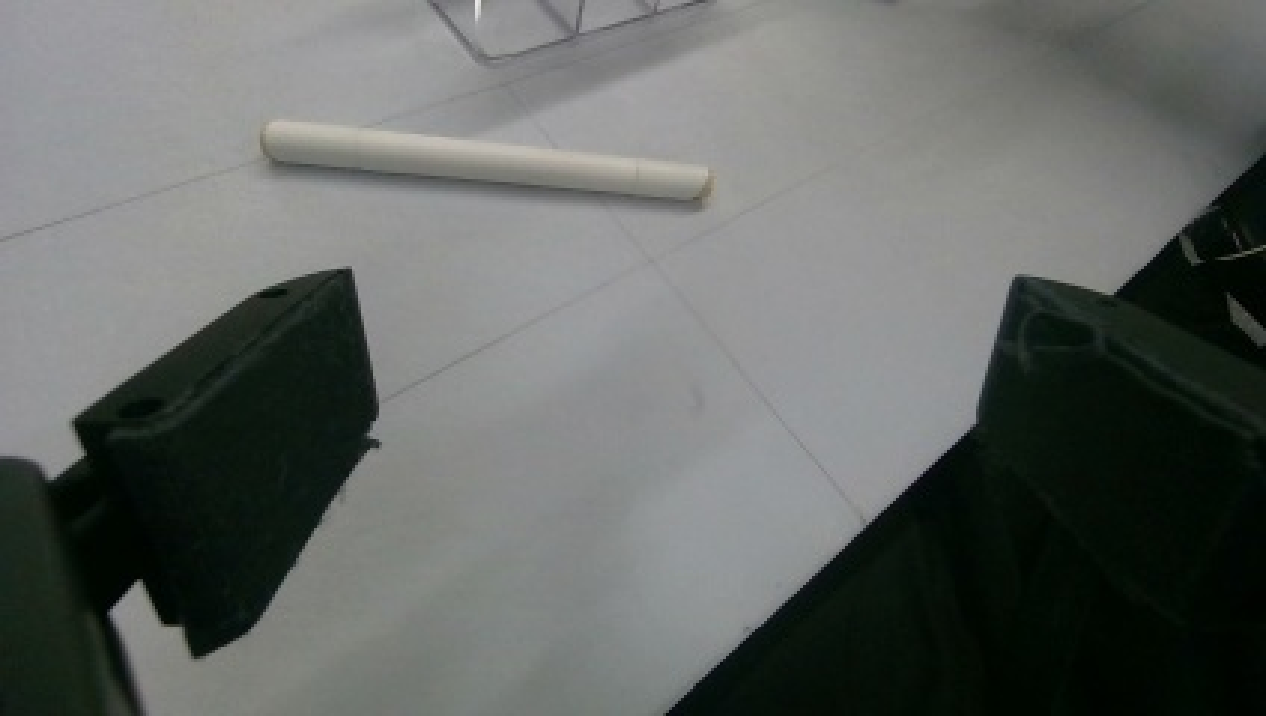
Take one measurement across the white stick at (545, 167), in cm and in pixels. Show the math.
Physical size ≈ 14.5 cm
Edges: (260, 140), (709, 184)
Size in the image = √((709 − 260)² + (184 − 140)²) = 451 px
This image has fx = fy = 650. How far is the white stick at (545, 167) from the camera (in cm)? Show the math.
Distance from the camera = focal length × physical size / size in the image = 650 × 14.5 / 451 = 20.9 cm
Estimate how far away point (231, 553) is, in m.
0.065
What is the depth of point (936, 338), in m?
0.234
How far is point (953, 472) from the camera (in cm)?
21.0
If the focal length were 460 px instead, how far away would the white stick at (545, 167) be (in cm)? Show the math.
Distance from the camera = focal length × physical size / size in the image = 460 × 14.5 / 451 = 14.8 cm
